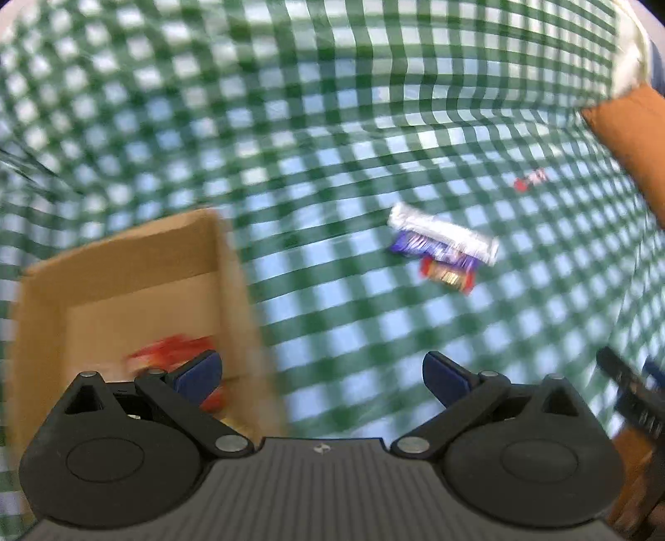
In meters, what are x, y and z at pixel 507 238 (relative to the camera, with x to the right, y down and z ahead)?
(0.268, -0.058, 0.394)

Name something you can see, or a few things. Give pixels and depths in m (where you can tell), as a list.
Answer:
- orange pillow [632,137]
- silver wrapper [445,235]: 0.389 m
- open cardboard box [137,266]: 0.295 m
- red packet [175,354]: 0.291 m

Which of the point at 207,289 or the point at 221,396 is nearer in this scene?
the point at 221,396

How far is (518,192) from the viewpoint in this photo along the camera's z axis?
0.433m

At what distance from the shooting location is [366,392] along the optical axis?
31.1 cm

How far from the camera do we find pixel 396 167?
0.452 metres

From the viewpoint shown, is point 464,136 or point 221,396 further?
point 464,136

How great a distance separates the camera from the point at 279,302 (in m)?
0.366

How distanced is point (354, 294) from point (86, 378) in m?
0.311

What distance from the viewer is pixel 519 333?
32.7 cm

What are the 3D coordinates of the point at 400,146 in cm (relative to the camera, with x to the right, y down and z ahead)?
(12.6, -21.7, 47.0)

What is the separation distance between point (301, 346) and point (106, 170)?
1.425 ft

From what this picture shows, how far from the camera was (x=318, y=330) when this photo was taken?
0.347 metres

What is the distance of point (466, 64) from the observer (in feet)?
1.366

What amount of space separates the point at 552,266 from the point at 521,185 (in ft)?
0.525

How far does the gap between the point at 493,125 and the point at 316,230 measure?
1.412 ft

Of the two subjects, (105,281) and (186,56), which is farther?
(186,56)

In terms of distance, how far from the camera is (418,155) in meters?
0.465
